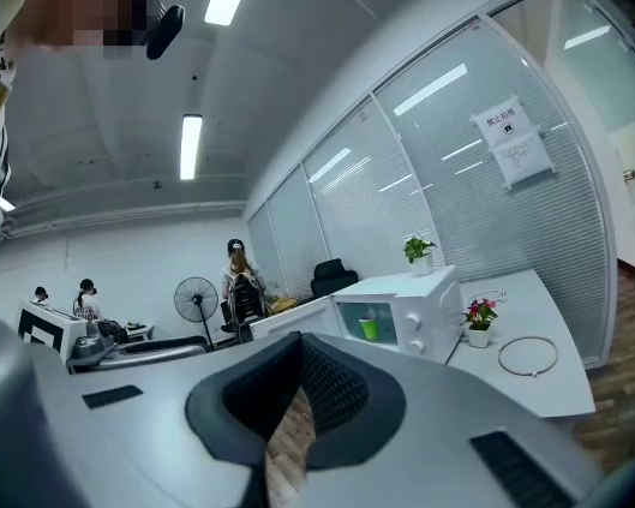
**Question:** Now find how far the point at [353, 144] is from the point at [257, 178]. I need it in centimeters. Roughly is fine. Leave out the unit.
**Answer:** 211

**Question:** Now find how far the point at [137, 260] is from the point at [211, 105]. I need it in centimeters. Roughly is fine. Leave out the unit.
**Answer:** 324

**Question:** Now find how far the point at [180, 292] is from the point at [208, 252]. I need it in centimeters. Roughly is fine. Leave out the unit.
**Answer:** 103

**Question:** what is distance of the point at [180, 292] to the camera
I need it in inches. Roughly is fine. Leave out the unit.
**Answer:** 108

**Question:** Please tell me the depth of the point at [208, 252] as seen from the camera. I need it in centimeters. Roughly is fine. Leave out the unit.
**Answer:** 345

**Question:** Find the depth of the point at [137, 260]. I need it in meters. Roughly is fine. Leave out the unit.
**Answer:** 2.64

